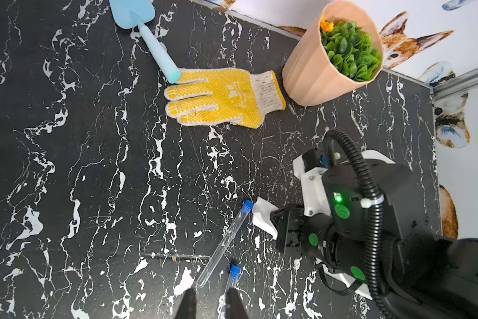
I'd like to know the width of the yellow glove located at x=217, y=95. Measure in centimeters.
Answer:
Just about 10.2 centimeters.
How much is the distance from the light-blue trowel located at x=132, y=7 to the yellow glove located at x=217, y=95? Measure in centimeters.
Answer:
Looks like 19.6 centimeters.
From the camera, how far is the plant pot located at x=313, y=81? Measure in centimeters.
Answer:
37.2 centimeters from the camera.
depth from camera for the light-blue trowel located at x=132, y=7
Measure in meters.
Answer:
Looks like 0.363 meters.
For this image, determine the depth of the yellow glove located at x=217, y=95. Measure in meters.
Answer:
Around 0.386 meters.
